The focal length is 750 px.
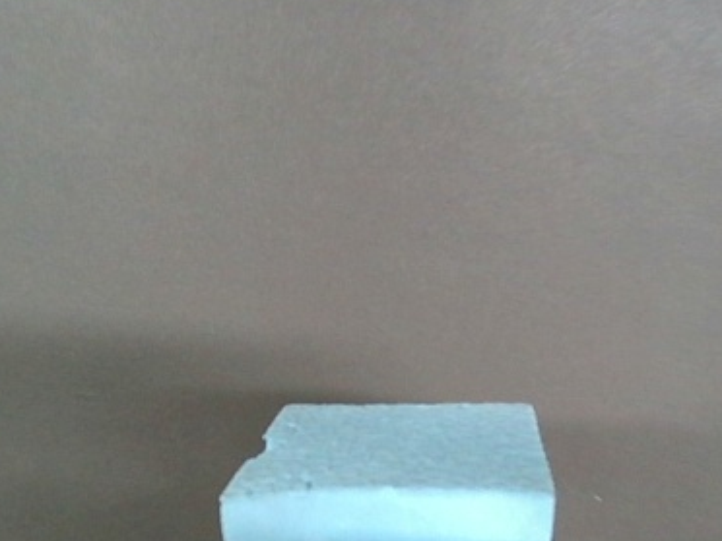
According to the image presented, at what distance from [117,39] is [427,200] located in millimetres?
122

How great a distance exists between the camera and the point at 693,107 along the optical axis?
26.8 centimetres

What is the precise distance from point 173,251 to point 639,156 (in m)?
0.17

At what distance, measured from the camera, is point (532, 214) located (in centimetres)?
27.4

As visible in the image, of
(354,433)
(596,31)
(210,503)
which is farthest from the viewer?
(210,503)

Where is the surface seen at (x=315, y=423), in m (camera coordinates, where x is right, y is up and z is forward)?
(-0.010, -0.034, 0.167)

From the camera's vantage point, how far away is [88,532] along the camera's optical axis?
0.959 feet

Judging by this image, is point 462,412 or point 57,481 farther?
point 57,481

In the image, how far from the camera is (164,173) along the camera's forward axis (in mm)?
279

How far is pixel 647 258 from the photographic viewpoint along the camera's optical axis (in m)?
0.27

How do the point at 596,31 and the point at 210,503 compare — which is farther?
the point at 210,503

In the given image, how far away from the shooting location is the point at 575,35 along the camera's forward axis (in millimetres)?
268

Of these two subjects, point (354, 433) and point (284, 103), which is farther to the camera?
point (284, 103)

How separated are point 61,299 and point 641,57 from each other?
0.23m

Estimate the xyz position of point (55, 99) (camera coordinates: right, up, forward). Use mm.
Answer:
(-107, 60, 278)

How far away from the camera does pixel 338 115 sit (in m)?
0.27

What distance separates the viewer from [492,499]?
12.0cm

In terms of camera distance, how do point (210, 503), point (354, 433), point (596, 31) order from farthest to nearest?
point (210, 503) → point (596, 31) → point (354, 433)

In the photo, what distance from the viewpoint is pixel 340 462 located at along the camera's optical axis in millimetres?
138

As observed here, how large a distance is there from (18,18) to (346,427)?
0.20 meters

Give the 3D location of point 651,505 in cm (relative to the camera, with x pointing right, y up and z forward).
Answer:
(11.4, -9.3, 28.1)

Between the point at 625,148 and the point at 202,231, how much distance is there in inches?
6.19

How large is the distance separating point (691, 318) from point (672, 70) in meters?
0.09
